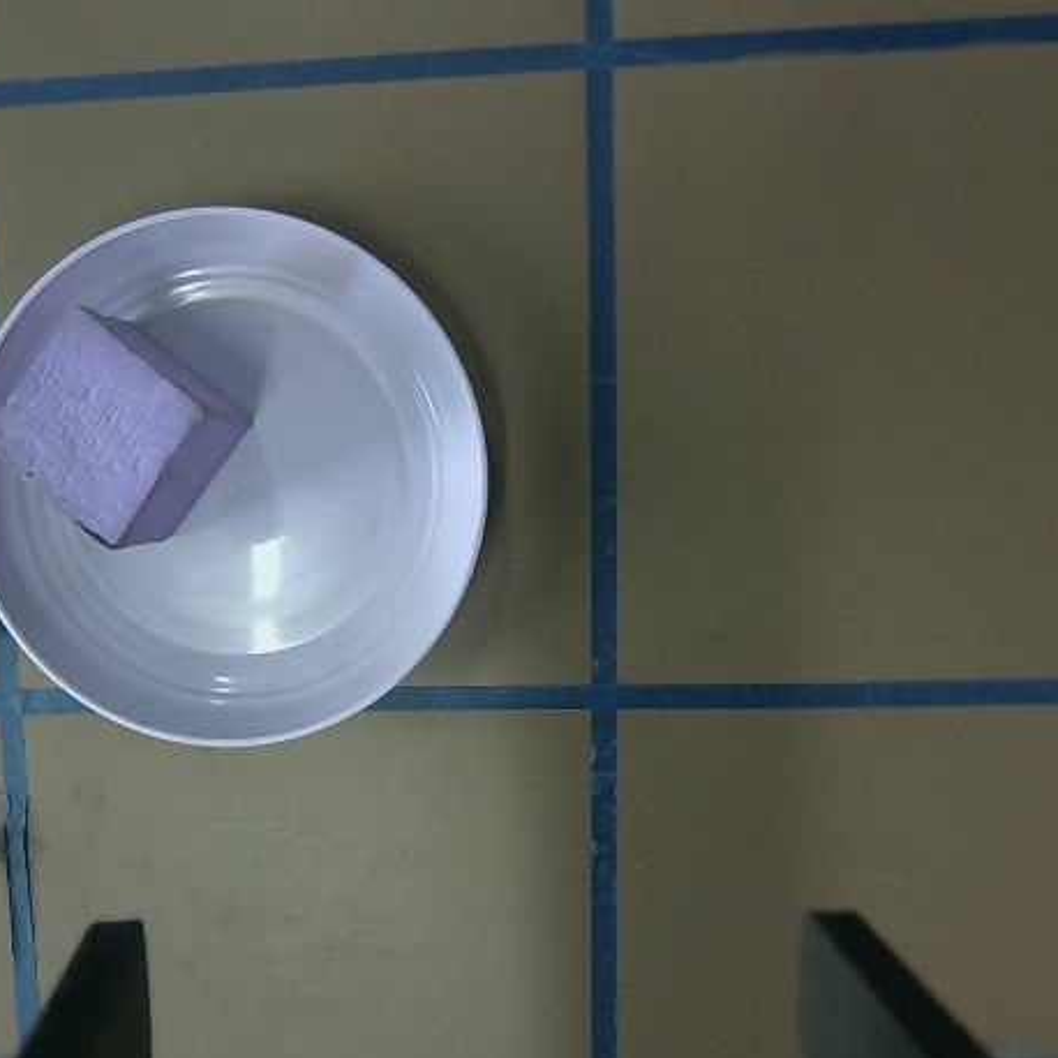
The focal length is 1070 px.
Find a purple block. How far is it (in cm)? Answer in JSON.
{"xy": [112, 426], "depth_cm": 35.9}
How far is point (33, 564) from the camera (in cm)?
42.0
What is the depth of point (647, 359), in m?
0.401
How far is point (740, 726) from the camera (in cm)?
41.3
